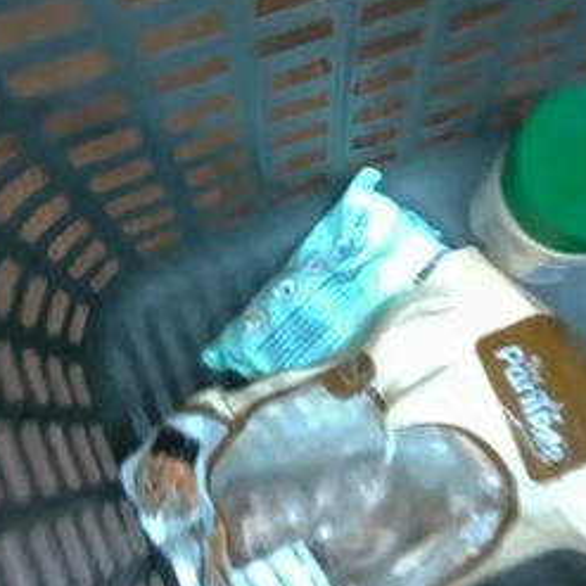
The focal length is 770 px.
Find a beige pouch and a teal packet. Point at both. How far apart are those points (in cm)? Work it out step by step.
Beige pouch: at (542, 432), depth ≈ 32.8 cm
Teal packet: at (316, 281), depth ≈ 35.3 cm
Gap across the image ≈ 11.9 cm
Depth gap = 35.3 − 32.8 = 2.5 cm
Distance = √(gap across the image² + depth gap²) = √(11.9² + 2.5²) = 12.2 cm
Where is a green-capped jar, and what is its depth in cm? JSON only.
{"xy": [582, 172], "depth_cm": 32.2}
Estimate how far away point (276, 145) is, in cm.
31.2
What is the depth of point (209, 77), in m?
0.25
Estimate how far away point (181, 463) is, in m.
0.34
